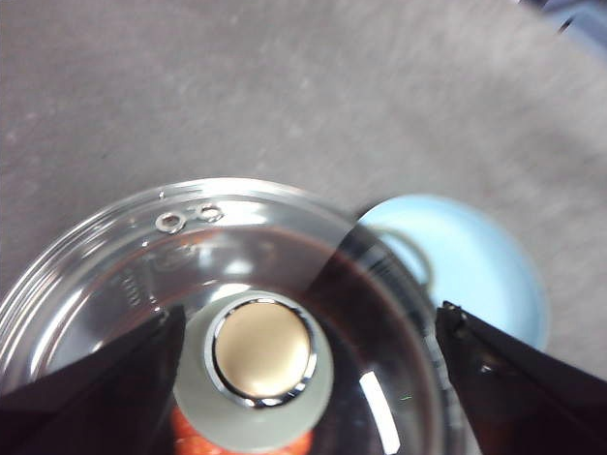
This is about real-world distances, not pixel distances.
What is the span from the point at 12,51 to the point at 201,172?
26.7cm

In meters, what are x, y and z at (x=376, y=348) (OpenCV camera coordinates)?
(0.048, 0.080, 0.288)

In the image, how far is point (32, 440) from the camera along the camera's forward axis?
2.76 inches

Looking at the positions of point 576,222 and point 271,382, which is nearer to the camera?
point 271,382

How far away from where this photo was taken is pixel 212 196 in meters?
0.28

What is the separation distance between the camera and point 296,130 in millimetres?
530

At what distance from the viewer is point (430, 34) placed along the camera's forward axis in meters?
0.71

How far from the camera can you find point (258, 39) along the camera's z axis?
609 millimetres

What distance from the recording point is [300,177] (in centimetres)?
49.0

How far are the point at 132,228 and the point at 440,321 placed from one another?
19.7 cm

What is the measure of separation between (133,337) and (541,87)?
75.0cm

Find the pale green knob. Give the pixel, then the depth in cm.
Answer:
(257,368), 17.5 cm

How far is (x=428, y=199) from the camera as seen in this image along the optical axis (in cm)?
48.9

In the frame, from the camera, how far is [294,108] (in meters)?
0.55

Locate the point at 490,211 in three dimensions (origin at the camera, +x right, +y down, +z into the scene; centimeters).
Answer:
(22.2, -1.9, 52.0)

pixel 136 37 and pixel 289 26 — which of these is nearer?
pixel 136 37

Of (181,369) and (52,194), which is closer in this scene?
(181,369)

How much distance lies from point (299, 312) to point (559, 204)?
48.0cm
